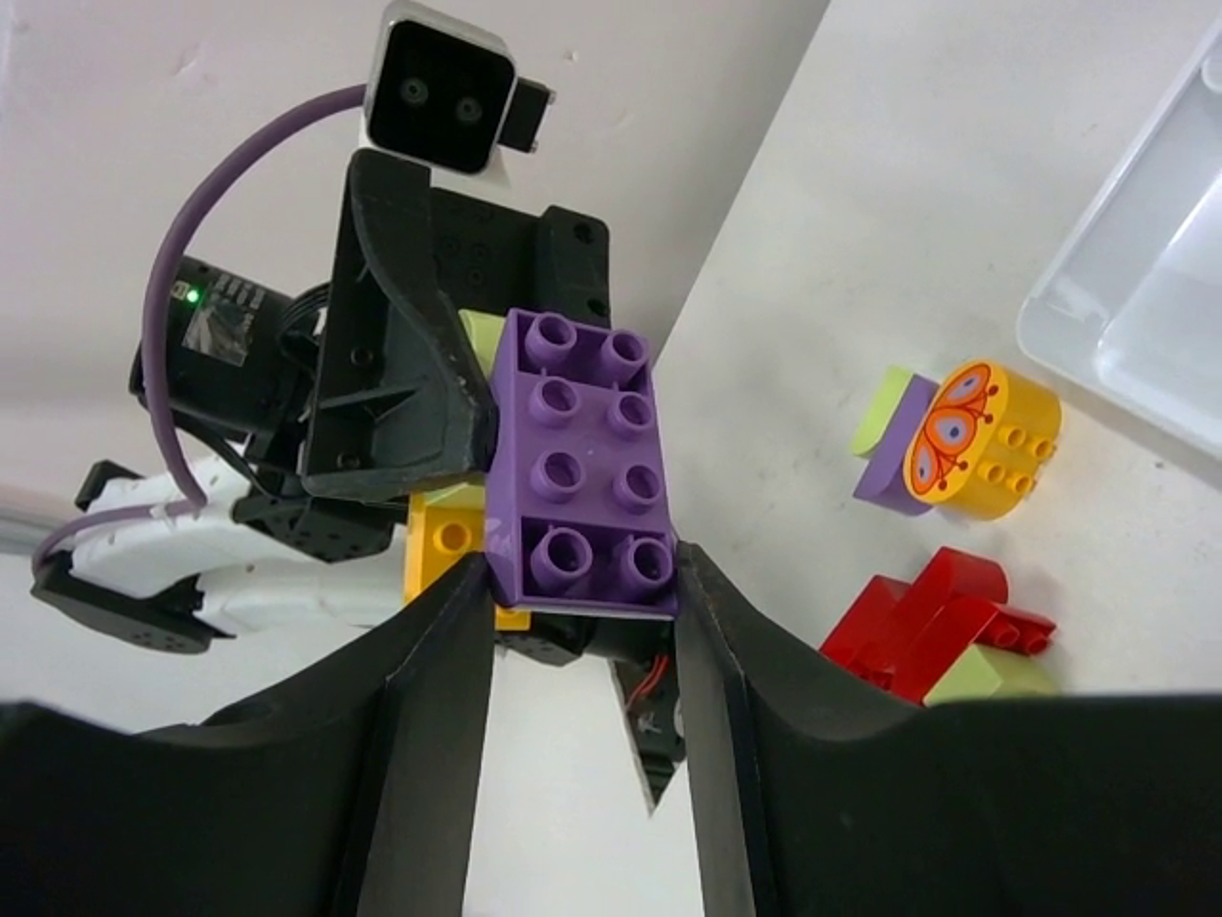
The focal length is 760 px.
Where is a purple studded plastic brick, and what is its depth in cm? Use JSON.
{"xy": [881, 486], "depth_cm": 34.0}
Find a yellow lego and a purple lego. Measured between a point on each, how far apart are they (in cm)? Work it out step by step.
Yellow lego: pixel (982, 447), depth ≈ 29.4 cm
Purple lego: pixel (579, 539), depth ≈ 12.4 cm
Gap across the image ≈ 15.1 cm
Depth gap = 29.4 − 12.4 = 17.0 cm
Straight-line distance = √(gap across the image² + depth gap²) = √(15.1² + 17.0²) = 22.7 cm
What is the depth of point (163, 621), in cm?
48.9
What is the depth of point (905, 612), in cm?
30.6
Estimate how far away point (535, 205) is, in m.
0.69
